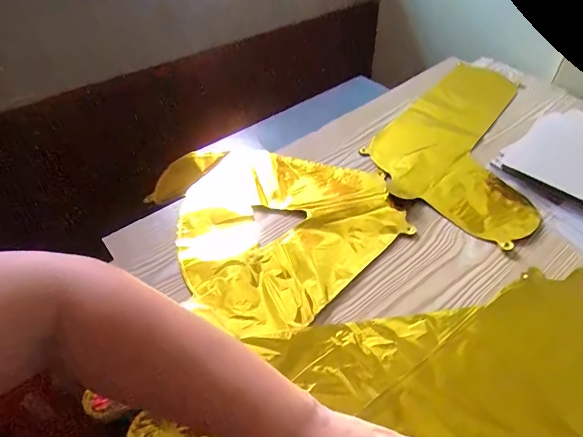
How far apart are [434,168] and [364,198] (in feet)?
0.414

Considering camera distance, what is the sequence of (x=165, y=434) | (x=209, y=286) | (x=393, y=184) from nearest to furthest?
(x=165, y=434), (x=209, y=286), (x=393, y=184)

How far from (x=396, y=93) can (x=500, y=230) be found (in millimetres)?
348

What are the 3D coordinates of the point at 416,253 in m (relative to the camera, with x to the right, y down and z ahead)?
(0.146, 0.041, 0.456)

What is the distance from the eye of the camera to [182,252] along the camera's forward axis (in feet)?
1.474

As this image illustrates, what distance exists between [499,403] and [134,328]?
1.026 feet

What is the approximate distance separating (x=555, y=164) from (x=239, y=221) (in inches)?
17.01

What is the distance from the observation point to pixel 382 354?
36.9 centimetres

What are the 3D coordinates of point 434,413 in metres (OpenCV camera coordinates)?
(0.122, 0.166, 0.333)

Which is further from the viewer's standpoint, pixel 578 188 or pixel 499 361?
pixel 578 188

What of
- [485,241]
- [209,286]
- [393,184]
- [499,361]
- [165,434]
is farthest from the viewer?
[393,184]

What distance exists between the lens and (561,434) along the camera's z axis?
0.315m

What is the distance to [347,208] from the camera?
498 millimetres

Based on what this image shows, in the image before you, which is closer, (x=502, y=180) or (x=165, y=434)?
(x=165, y=434)

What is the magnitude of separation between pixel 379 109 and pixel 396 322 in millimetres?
404

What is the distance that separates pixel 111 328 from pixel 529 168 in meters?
0.542

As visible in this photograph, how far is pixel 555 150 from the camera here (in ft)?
1.789

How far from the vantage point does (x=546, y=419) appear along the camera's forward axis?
0.323 metres

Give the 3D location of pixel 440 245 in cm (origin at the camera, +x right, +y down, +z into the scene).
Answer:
(17.8, 3.2, 46.2)

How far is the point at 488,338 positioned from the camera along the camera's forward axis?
1.227ft

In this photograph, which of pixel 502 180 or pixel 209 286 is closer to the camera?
pixel 209 286

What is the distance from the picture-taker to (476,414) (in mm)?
331

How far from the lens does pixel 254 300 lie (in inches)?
16.03
